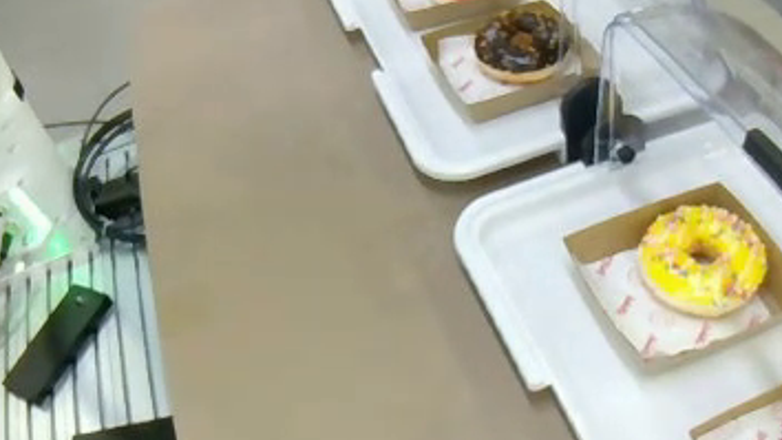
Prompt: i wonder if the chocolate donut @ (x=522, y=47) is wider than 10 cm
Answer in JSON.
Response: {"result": false}

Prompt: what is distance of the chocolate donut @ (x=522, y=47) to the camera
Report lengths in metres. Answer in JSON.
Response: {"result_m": 0.752}

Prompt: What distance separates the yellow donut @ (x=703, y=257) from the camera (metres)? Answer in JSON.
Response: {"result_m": 0.572}

